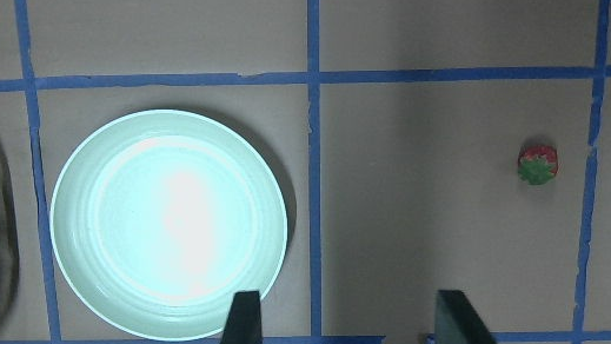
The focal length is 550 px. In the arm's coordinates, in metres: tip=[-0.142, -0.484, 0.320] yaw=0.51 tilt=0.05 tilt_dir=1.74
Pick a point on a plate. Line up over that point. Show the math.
Plate: pixel (168, 222)
Where the gripper would land: (326, 176)
Error right in the picture ≈ -0.136 m
Error up in the picture ≈ -0.037 m
Picture right, in the arm's axes = (cos(yaw), sin(yaw)) = (cos(0.51), sin(0.51)) = (0.873, 0.488)
Picture up, in the arm's axes = (-sin(yaw), cos(yaw)) = (-0.488, 0.873)
Move = error right × picture right + error up × picture up = -0.136 × (0.873, 0.488) + (-0.037) × (-0.488, 0.873) = (-0.101, -0.099) m
Target = tip + move = (-0.142, -0.484) + (-0.101, -0.099) = (-0.243, -0.583) m
Length of the move = √((-0.101)² + (-0.099)²) = 0.141 m
Already lined up (within 0.02 m)? 0.141 ≥ 0.02, so no
